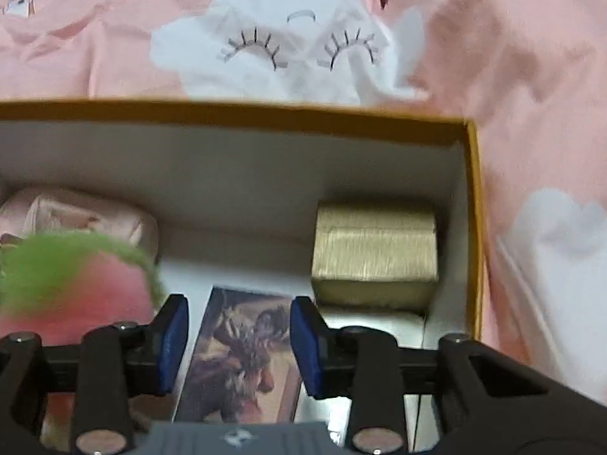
(1) Determine whether the gold box is wider than 30 mm. Return JSON.
Solution: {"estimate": true}
(2) From where this photo was taken, how far away is the picture card (mm)? Return JSON.
Solution: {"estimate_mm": 227}
